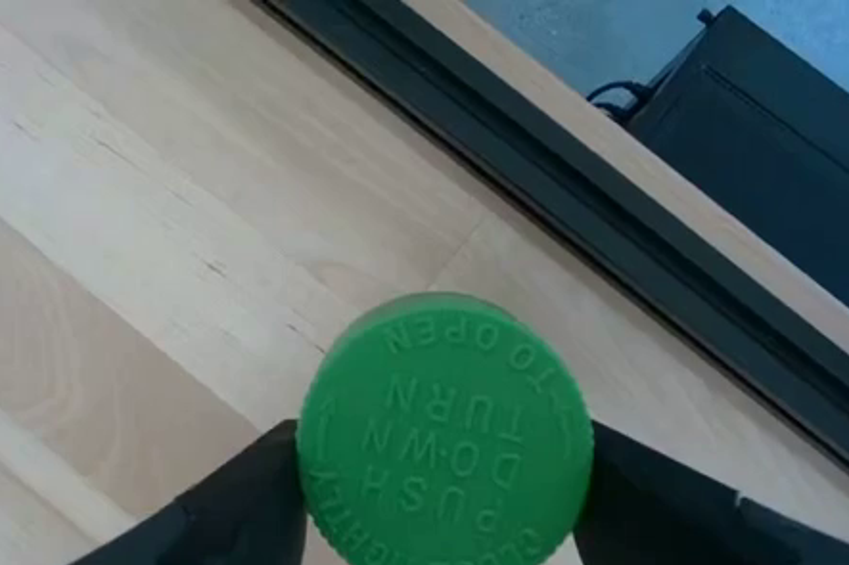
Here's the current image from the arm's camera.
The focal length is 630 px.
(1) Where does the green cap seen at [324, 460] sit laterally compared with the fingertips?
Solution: left: 0.7 inches
